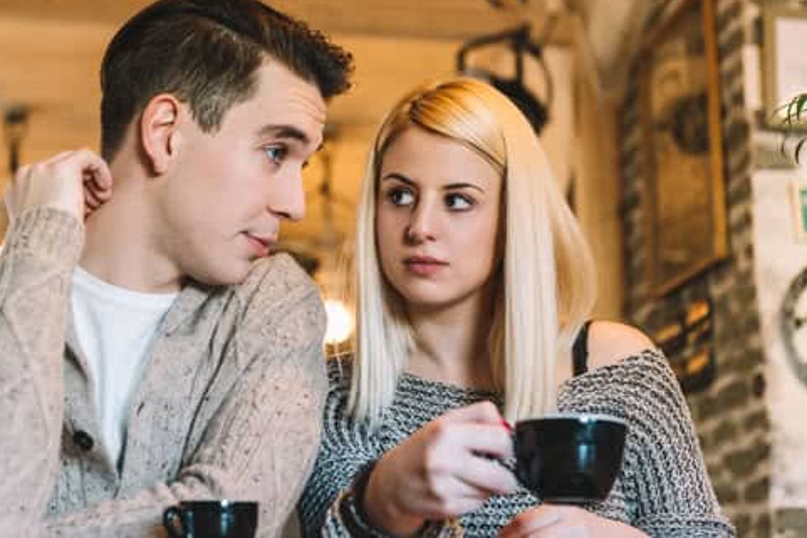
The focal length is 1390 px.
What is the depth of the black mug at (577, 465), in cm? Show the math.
Endpoints: (514, 459), (623, 459)
True size ≈ 9.7 cm
Apparent size = 623 − 514 = 109 px
Distance = focal length × true size / apparent size = 1390 × 9.7 / 109 = 123.7 cm
